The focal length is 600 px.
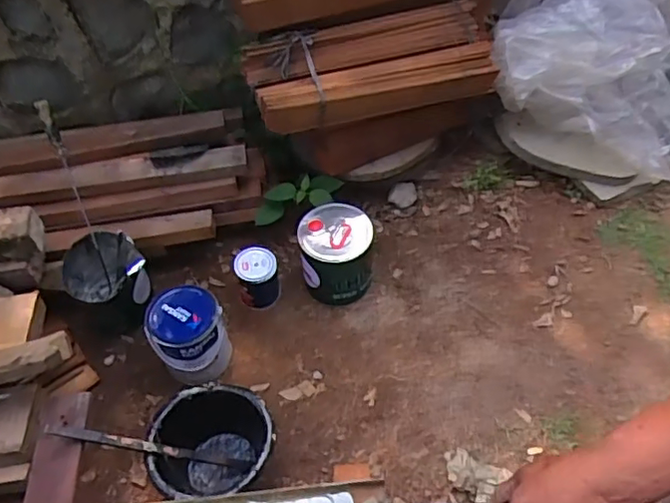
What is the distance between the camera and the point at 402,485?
1296 mm

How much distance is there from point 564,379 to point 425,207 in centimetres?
62.1

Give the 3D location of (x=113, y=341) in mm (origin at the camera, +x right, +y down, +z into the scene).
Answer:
(-564, 229, 1526)

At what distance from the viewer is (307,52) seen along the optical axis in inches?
58.30

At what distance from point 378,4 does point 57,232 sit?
1.013 metres

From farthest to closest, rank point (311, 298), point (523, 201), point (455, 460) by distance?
point (523, 201) → point (311, 298) → point (455, 460)

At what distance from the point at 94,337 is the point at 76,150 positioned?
1.587 ft

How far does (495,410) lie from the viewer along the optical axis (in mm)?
1392

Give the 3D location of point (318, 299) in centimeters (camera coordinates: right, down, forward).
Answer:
(-4.4, 12.9, 159.8)

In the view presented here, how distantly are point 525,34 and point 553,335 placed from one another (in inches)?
32.38

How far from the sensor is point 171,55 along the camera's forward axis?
1.711 metres

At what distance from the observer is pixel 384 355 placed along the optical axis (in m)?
1.485

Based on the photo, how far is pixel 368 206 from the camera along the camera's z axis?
1754mm

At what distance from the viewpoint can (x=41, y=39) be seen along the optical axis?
164.5 cm

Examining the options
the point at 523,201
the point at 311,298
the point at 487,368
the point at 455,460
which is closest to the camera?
the point at 455,460

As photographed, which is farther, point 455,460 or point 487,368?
point 487,368

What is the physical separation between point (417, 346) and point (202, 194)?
0.685m

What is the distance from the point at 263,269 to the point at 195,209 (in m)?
0.268

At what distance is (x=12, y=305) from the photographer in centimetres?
130.3

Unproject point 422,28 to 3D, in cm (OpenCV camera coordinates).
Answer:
(22.3, -56.9, 153.2)

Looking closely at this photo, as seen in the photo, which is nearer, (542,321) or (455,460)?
(455,460)

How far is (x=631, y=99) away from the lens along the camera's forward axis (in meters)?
1.752
